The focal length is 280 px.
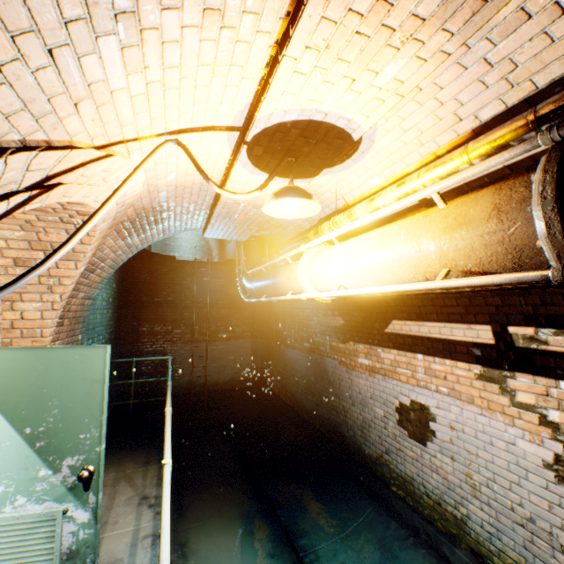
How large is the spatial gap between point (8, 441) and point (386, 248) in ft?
10.5

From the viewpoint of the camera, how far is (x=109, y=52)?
4.06 ft

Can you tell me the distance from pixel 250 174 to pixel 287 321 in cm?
595

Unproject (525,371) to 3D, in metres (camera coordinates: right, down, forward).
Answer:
(2.29, 0.84, 2.65)

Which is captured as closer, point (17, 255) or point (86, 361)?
point (86, 361)

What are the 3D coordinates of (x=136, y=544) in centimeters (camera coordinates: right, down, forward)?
(-152, 272, 293)

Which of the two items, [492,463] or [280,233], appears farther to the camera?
[280,233]

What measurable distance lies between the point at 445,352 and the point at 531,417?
3.17ft

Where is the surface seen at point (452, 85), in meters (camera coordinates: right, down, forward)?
(1.05, -1.21, 1.73)

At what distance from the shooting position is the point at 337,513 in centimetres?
441

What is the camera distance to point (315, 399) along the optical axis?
21.6 ft

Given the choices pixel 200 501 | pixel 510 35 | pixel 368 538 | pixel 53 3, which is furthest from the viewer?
pixel 200 501

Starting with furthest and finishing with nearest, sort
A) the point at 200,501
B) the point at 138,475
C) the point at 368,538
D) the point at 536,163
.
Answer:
the point at 200,501 > the point at 138,475 > the point at 368,538 > the point at 536,163

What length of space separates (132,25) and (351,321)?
4.76m

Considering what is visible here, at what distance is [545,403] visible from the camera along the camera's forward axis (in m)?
2.51

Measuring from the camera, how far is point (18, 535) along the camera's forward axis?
216 centimetres

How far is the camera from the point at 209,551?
3998 mm

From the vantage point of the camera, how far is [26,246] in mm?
2480

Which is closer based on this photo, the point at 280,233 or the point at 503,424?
the point at 503,424

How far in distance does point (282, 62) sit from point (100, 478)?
3253 millimetres

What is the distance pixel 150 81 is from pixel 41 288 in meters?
2.30

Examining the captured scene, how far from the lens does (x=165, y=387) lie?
8820 millimetres

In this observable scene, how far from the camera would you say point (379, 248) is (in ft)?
6.10
